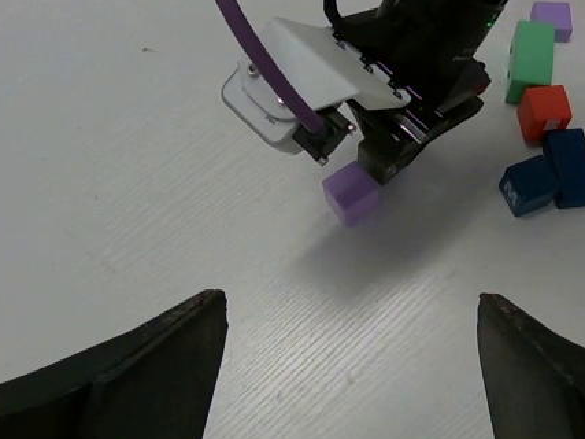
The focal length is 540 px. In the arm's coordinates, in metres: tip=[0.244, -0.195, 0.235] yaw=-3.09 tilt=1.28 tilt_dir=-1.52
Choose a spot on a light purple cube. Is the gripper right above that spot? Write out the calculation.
Light purple cube: pixel (352, 191)
Going straight down, the gripper lands at: (358, 398)
Error right in the picture ≈ -0.005 m
Error up in the picture ≈ 0.137 m
Picture right, in the arm's axes = (cos(yaw), sin(yaw)) = (cos(-3.09), sin(-3.09)) = (-0.999, -0.052)
Picture up, in the arm's axes = (-sin(yaw), cos(yaw)) = (0.052, -0.999)
Move = error right × picture right + error up × picture up = -0.005 × (-0.999, -0.052) + 0.137 × (0.052, -0.999) = (0.012, -0.137) m
Goal = tip + move = (0.244, -0.195) + (0.012, -0.137) = (0.256, -0.332) m
Distance to move = √(0.012² + (-0.137)²) = 0.138 m
Lined up (within 0.02 m)? 0.138 ≥ 0.02, so no
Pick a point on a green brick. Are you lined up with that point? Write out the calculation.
Green brick: pixel (532, 61)
Going straight down, the gripper lands at: (358, 398)
Error right in the picture ≈ 0.132 m
Error up in the picture ≈ 0.249 m
Picture right, in the arm's axes = (cos(yaw), sin(yaw)) = (cos(-3.09), sin(-3.09)) = (-0.999, -0.052)
Picture up, in the arm's axes = (-sin(yaw), cos(yaw)) = (0.052, -0.999)
Move = error right × picture right + error up × picture up = 0.132 × (-0.999, -0.052) + 0.249 × (0.052, -0.999) = (-0.119, -0.256) m
Goal = tip + move = (0.244, -0.195) + (-0.119, -0.256) = (0.125, -0.451) m
Distance to move = √((-0.119)² + (-0.256)²) = 0.282 m
Lined up (within 0.02 m)? 0.282 ≥ 0.02, so no
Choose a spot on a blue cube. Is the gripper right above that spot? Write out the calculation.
Blue cube: pixel (529, 184)
Going straight down, the gripper lands at: (358, 398)
Error right in the picture ≈ 0.120 m
Error up in the picture ≈ 0.143 m
Picture right, in the arm's axes = (cos(yaw), sin(yaw)) = (cos(-3.09), sin(-3.09)) = (-0.999, -0.052)
Picture up, in the arm's axes = (-sin(yaw), cos(yaw)) = (0.052, -0.999)
Move = error right × picture right + error up × picture up = 0.120 × (-0.999, -0.052) + 0.143 × (0.052, -0.999) = (-0.112, -0.149) m
Goal = tip + move = (0.244, -0.195) + (-0.112, -0.149) = (0.132, -0.344) m
Distance to move = √((-0.112)² + (-0.149)²) = 0.186 m
Lined up (within 0.02 m)? 0.186 ≥ 0.02, so no
